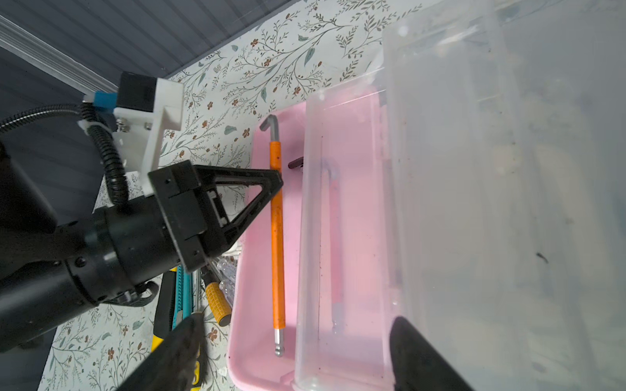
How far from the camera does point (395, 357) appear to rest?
9.6 centimetres

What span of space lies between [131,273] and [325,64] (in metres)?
0.35

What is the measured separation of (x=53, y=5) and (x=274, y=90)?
21.17 inches

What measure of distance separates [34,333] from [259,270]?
0.589 ft

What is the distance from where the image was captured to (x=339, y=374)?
0.19m

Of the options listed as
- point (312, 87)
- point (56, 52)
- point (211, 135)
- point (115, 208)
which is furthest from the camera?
point (56, 52)

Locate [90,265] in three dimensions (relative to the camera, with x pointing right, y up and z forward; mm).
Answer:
(-138, -40, 154)

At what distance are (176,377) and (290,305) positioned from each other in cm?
23.7

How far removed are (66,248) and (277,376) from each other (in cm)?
19.6

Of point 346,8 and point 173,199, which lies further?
point 346,8

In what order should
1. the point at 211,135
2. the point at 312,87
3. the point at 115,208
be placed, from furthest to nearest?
the point at 211,135 → the point at 312,87 → the point at 115,208

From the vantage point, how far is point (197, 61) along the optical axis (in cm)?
59.5

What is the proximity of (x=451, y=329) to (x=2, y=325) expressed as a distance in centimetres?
31.0

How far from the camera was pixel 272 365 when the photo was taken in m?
0.27

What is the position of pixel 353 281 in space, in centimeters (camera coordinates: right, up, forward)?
(4.1, -8.4, 28.0)

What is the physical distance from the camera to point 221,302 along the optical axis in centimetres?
33.7

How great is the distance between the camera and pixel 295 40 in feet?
1.44

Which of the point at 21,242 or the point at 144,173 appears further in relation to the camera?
the point at 144,173

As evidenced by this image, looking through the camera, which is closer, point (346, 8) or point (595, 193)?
point (595, 193)

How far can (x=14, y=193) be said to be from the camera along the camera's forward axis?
0.382 ft

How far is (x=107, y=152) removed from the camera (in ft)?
0.54

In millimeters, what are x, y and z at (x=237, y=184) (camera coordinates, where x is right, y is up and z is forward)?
(-63, 9, 211)

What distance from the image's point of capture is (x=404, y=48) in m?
0.19
